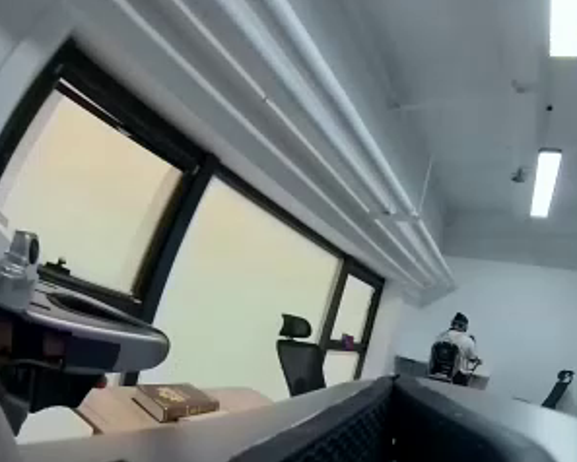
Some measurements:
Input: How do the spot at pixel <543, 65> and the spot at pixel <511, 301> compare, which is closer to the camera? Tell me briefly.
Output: The spot at pixel <543, 65>, it seems.
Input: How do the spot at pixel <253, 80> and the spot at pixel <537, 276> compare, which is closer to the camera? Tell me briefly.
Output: The spot at pixel <253, 80>, it seems.
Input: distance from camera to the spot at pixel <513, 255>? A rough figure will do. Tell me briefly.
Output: Its depth is about 3.2 meters.
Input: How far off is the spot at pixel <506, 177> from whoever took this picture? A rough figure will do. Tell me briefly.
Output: The depth is 2.8 meters.
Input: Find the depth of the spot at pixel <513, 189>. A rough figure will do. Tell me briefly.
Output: Estimated at 2.9 meters.
